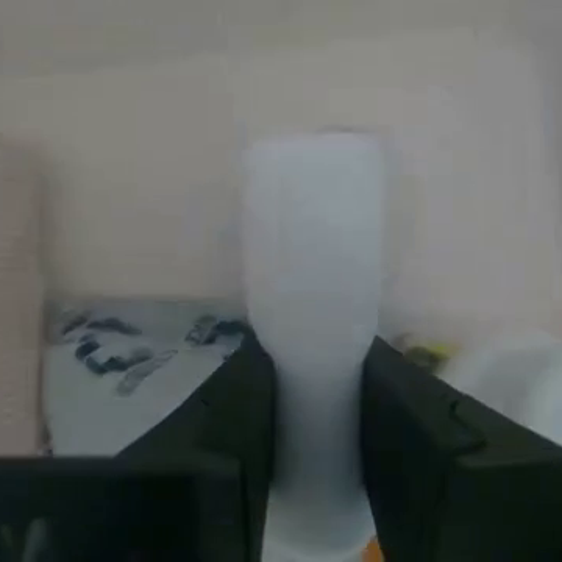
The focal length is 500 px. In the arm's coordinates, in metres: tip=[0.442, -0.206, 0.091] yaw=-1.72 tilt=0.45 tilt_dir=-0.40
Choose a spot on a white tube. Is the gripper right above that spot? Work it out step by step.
White tube: pixel (311, 297)
Where the gripper would land: (299, 365)
Offset right in the picture ~ -0.003 m
Offset up in the picture ~ 0.014 m
Picture right, in the arm's axes = (cos(yaw), sin(yaw)) = (cos(-1.72), sin(-1.72)) = (-0.149, -0.989)
Picture up, in the arm's axes = (-sin(yaw), cos(yaw)) = (0.989, -0.149)
Move = offset right * picture right + offset up * picture up = -0.003 * (-0.149, -0.989) + 0.014 * (0.989, -0.149) = (0.014, 0.001) m
New position = tip + move = (0.442, -0.206) + (0.014, 0.001) = (0.456, -0.205) m
Length of the move = sqrt(0.014**2 + 0.001**2) = 0.014 m
Lined up (within 0.02 m)? 0.014 < 0.02, so yes
